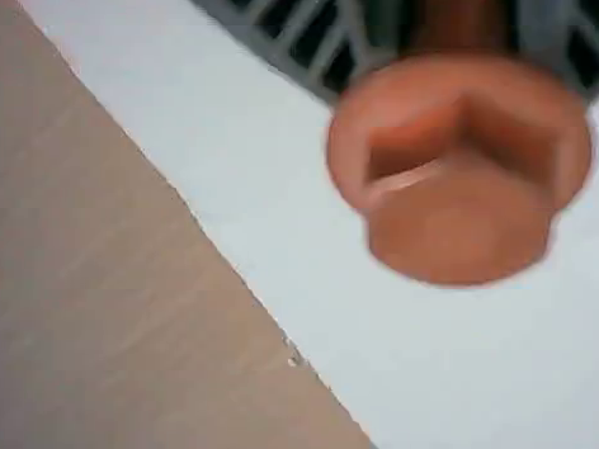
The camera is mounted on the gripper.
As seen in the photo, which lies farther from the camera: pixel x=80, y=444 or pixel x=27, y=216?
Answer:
pixel x=27, y=216
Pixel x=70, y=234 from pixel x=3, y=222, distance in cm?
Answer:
4 centimeters
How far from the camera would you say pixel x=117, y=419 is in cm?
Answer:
34 centimeters
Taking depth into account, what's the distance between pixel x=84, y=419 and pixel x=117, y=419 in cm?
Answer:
2 centimeters
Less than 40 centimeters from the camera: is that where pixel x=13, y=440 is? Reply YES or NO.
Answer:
YES
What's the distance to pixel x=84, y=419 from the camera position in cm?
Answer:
33 centimeters
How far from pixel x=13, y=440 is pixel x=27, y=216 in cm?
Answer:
14 centimeters
